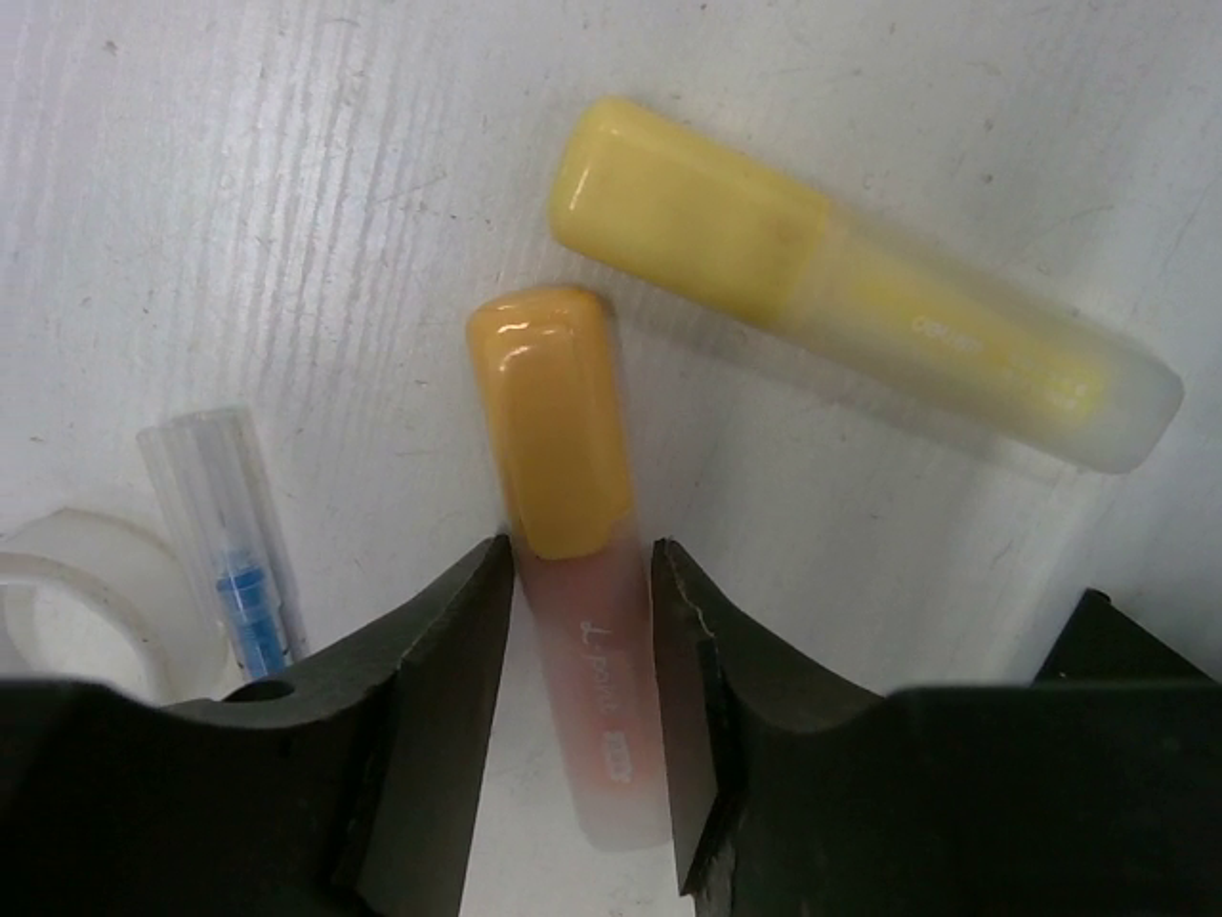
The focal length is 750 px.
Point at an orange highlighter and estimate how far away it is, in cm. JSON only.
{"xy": [541, 348], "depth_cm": 12.2}
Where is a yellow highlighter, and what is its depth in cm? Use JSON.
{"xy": [652, 199], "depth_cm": 11.3}
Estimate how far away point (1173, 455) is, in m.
0.149
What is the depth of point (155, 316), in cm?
13.2
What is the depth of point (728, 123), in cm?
12.6
